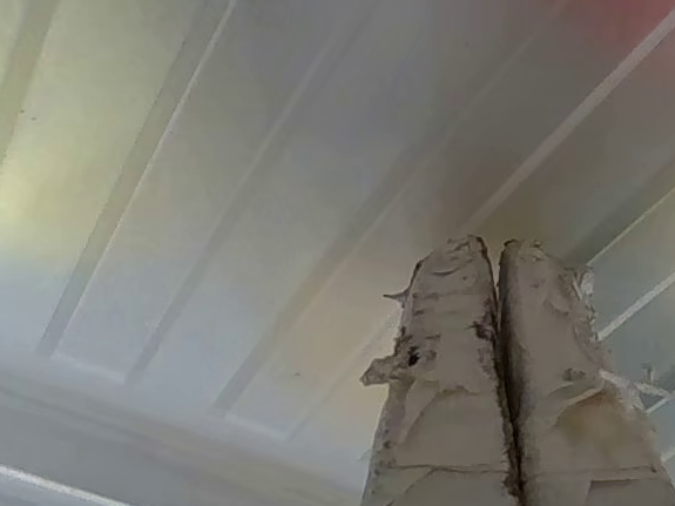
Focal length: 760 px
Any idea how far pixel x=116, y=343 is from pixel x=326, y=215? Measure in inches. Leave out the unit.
3.3

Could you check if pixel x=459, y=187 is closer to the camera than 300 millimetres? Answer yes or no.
yes

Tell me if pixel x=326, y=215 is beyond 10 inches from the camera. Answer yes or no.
no

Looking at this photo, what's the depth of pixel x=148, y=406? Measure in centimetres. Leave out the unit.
26.0

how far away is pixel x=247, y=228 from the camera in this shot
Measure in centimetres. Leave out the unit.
21.2

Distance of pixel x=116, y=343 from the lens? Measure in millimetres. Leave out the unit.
248

